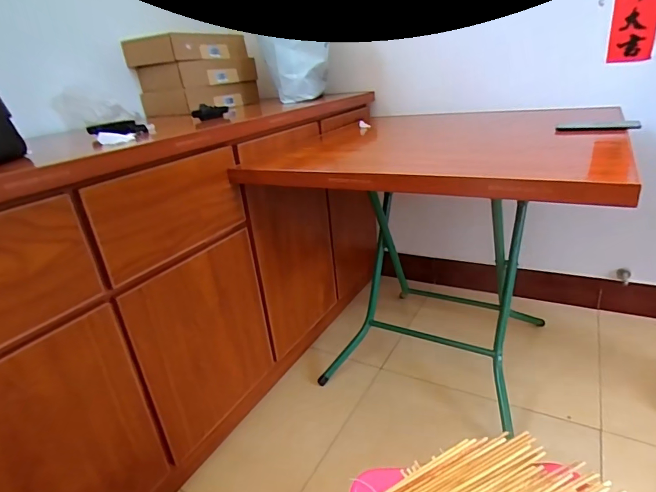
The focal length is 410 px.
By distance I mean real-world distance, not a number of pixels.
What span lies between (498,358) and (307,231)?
645 mm

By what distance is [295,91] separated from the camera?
1.374 meters

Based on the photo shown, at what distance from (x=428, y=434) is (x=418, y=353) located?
0.871 feet

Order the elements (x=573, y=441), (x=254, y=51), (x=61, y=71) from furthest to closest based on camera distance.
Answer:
(x=254, y=51), (x=61, y=71), (x=573, y=441)

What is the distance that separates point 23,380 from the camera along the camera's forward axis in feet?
2.068

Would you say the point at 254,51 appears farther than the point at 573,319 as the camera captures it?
Yes

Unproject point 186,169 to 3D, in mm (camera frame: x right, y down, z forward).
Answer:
(-303, -163, 867)

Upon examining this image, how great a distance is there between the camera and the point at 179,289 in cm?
88.3

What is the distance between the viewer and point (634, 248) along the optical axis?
1.346 metres

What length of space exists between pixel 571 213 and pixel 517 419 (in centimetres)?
77.6

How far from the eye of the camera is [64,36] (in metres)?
1.240

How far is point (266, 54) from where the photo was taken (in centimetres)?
136.2

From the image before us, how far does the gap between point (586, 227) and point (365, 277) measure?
0.794 meters

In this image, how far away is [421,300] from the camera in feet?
5.321

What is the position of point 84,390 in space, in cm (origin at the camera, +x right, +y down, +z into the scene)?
(-43.2, 25.6, 72.1)

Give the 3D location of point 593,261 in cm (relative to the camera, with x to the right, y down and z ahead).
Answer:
(92.5, 5.6, 141.7)

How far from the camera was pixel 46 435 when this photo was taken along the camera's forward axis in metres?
0.678

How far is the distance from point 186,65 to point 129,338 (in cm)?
95.7

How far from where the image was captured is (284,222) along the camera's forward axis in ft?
3.828

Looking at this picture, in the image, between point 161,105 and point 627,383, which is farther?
point 161,105

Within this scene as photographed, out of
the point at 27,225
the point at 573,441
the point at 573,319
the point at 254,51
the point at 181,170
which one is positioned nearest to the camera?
the point at 27,225

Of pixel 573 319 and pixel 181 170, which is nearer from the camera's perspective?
pixel 181 170

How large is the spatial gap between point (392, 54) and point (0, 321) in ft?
4.639
